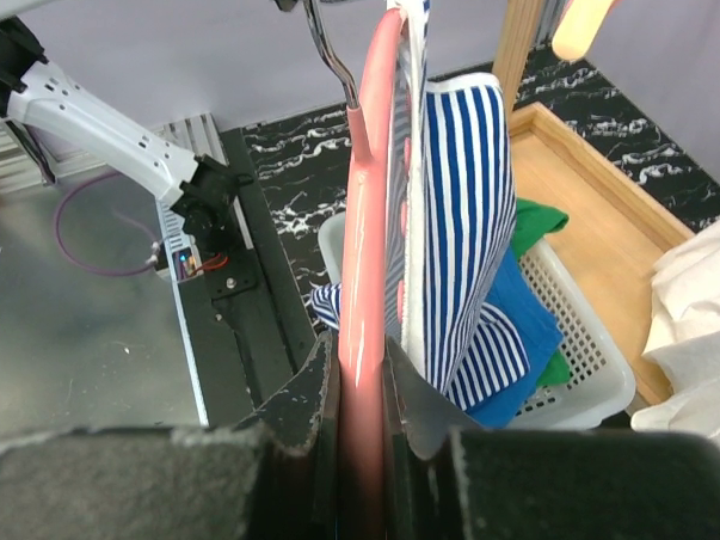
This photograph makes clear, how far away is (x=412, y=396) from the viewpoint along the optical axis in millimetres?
91

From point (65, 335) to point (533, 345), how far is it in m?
0.621

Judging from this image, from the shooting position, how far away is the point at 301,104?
0.910 metres

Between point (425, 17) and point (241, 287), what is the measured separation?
535 mm

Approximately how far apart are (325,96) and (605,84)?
54.6 centimetres

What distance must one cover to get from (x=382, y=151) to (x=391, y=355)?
0.062 meters

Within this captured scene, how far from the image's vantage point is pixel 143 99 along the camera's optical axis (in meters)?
0.834

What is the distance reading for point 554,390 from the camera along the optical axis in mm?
573

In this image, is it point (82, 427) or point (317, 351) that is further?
point (82, 427)

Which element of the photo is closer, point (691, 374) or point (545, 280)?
point (691, 374)

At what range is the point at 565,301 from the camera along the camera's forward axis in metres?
0.551

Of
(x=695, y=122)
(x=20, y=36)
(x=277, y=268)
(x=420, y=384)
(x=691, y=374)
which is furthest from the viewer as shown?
(x=695, y=122)

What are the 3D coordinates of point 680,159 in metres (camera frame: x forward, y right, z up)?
(0.788, 0.549, 0.190)

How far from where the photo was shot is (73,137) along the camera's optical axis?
53.9 centimetres

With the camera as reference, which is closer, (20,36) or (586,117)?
(20,36)

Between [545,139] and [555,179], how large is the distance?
0.088m

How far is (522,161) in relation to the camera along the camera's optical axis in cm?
78.8

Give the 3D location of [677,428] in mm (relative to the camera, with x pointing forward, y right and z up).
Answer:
(396, 278, -138)

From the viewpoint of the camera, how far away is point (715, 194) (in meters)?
0.744

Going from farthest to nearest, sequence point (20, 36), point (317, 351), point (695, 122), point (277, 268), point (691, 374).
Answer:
1. point (695, 122)
2. point (277, 268)
3. point (20, 36)
4. point (691, 374)
5. point (317, 351)

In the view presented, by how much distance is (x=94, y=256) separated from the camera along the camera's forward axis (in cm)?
72.7

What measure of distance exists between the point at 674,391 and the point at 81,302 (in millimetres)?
777

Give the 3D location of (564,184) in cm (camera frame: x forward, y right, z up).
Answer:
(75.8, 33.4, 13.9)
